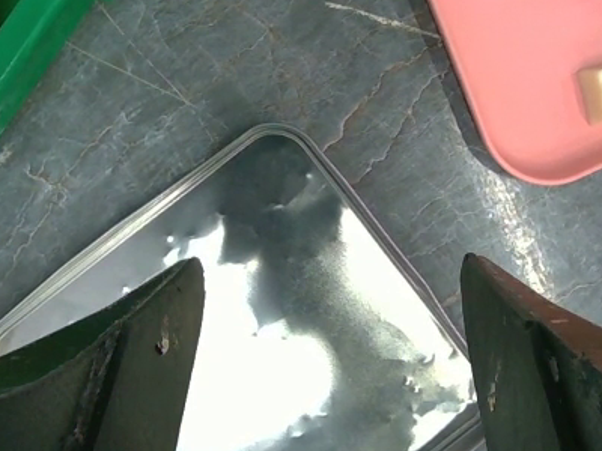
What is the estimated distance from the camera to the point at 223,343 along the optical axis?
0.279 meters

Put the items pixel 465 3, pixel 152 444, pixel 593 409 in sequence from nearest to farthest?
pixel 593 409 → pixel 152 444 → pixel 465 3

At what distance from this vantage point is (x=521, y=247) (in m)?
0.280

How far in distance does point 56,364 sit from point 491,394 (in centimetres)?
8.3

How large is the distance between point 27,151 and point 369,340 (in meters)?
0.177

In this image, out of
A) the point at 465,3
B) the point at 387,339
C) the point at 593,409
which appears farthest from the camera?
the point at 387,339

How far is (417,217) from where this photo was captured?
27.5cm

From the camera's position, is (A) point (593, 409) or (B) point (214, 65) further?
(B) point (214, 65)

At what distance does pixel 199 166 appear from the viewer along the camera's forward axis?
26.6 cm

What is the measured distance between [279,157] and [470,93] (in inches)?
3.51

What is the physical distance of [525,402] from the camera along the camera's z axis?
3.84 inches

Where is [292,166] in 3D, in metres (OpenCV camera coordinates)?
(-0.003, -0.027, 0.268)

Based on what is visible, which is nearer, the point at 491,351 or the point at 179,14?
the point at 491,351

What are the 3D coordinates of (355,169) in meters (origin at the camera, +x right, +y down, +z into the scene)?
(0.026, -0.026, 0.271)

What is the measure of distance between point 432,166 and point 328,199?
5.1 cm

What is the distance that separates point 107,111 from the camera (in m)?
0.262

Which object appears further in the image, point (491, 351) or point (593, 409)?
point (491, 351)

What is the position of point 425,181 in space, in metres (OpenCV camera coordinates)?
(0.058, -0.021, 0.272)

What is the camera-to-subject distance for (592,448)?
72 millimetres

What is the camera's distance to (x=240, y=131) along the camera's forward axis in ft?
0.872

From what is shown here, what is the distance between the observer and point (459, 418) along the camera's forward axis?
0.292 m

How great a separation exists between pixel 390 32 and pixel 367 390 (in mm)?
169

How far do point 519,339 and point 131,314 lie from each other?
0.067 m
